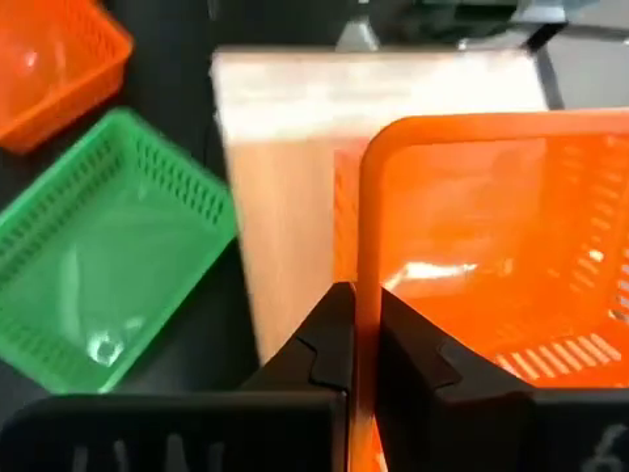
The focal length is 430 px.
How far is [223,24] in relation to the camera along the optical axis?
1.191 feet

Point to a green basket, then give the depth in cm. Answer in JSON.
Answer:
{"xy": [80, 256], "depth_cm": 30.3}

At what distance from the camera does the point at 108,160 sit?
29.7cm

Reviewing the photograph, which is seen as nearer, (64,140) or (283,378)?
(283,378)

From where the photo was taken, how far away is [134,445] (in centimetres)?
3.6

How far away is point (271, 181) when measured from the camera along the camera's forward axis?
20.2 centimetres

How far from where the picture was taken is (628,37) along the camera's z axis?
1.594 feet

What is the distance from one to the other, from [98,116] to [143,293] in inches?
5.37

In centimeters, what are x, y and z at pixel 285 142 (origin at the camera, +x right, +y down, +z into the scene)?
(-1.4, -4.5, 20.7)

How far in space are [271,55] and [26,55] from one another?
22.1 centimetres

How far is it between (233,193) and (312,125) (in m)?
0.05

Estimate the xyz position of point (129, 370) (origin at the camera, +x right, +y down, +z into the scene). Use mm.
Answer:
(-126, 91, 296)

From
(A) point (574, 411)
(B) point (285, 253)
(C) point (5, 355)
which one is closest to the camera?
(A) point (574, 411)

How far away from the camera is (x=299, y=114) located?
0.21 m

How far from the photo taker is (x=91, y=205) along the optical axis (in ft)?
1.01

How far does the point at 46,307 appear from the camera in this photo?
29.1 cm

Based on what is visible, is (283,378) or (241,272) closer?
(283,378)

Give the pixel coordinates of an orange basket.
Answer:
(524,262)
